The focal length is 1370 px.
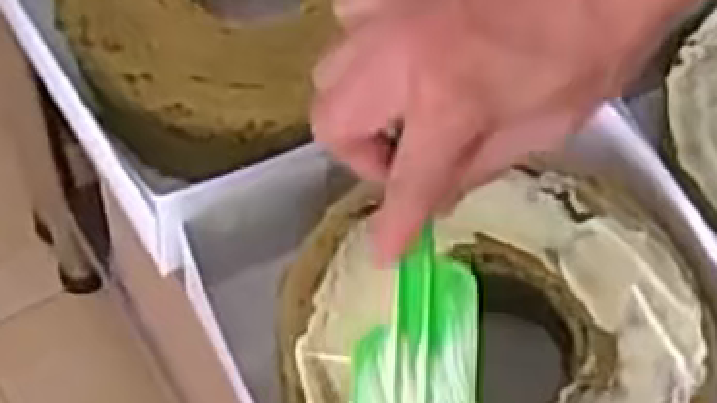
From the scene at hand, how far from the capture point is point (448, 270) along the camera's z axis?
532mm

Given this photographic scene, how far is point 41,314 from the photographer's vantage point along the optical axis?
1529 mm

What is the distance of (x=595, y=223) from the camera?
1.987 feet

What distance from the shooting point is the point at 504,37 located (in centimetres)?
45.6

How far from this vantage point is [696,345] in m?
0.583

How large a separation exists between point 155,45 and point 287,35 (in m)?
0.063

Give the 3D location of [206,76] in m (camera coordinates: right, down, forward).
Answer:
(-0.071, -0.058, 0.639)

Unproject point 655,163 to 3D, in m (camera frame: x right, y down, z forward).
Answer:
(0.133, -0.017, 0.623)

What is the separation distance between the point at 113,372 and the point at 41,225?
0.188 meters

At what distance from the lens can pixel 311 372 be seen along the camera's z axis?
565 mm

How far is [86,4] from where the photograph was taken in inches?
25.93

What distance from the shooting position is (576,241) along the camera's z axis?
602mm

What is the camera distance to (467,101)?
454 mm

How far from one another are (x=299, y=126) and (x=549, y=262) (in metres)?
0.130

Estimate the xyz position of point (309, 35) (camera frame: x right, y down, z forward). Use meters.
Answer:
(-0.024, -0.079, 0.657)
